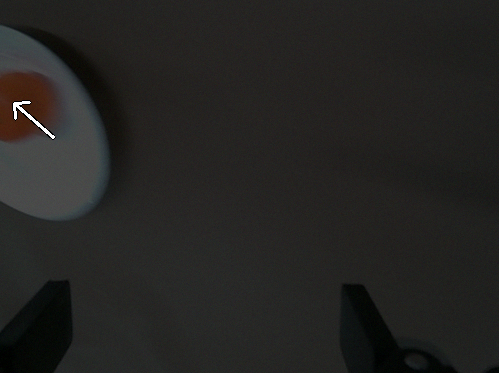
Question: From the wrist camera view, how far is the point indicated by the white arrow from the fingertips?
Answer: 35 cm.

